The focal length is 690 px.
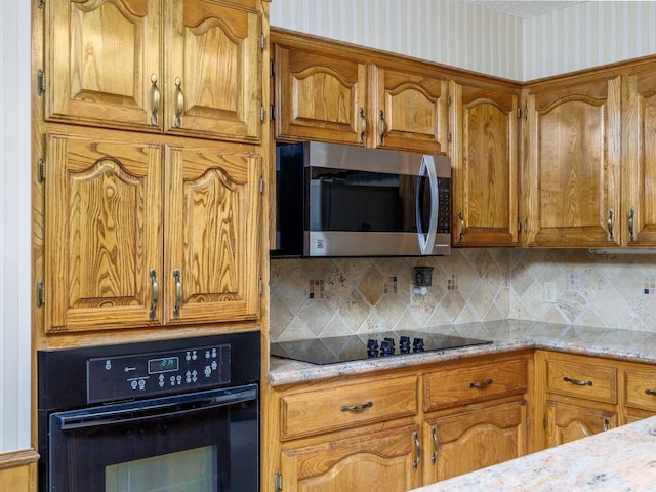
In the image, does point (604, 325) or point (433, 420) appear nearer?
point (433, 420)

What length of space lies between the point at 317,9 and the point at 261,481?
1948 millimetres

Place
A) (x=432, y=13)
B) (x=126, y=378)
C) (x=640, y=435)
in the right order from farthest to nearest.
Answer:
1. (x=432, y=13)
2. (x=126, y=378)
3. (x=640, y=435)

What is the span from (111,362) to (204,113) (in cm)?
82

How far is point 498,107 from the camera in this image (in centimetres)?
339

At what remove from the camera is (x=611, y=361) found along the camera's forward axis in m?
2.84

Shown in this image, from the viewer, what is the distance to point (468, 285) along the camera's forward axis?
12.3 feet

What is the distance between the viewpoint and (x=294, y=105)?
2.67m

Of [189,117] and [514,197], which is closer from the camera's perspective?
[189,117]

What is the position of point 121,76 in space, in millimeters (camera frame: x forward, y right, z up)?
(2012, -605, 497)

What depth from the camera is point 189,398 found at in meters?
2.10

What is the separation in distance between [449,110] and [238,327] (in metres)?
1.55

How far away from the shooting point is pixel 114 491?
77.9 inches

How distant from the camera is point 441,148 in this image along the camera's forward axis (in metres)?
3.14

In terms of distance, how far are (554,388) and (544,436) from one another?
224mm

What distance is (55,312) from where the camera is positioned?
1885 millimetres

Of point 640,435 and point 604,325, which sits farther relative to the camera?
point 604,325

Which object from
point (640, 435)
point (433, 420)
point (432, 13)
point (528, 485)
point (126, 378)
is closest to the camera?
point (528, 485)

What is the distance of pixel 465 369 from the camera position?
287 cm

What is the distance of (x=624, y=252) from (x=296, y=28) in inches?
76.5

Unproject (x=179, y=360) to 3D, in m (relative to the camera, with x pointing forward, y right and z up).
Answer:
(2.09, -0.45, -0.35)

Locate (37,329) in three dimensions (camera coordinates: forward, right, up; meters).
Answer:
(1.87, -0.79, -0.23)

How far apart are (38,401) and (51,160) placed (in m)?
0.65
